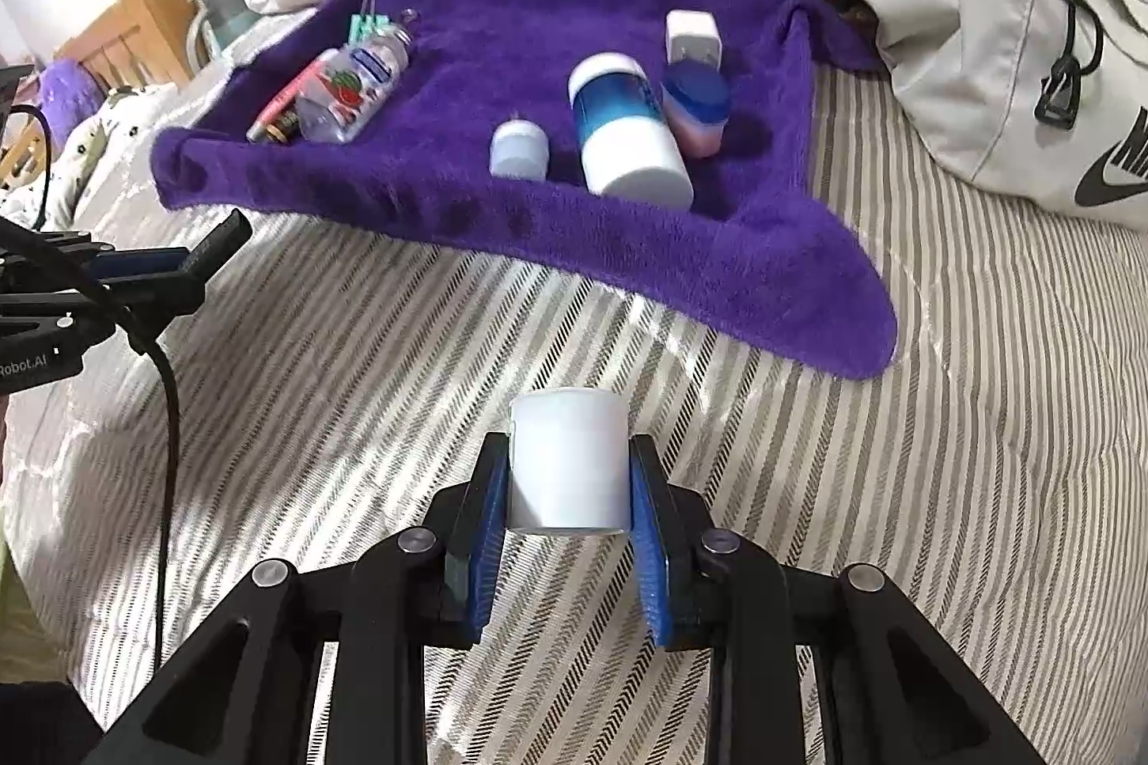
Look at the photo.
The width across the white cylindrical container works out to 3 cm.
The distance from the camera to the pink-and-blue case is 17 cm.
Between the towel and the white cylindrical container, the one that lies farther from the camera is the towel.
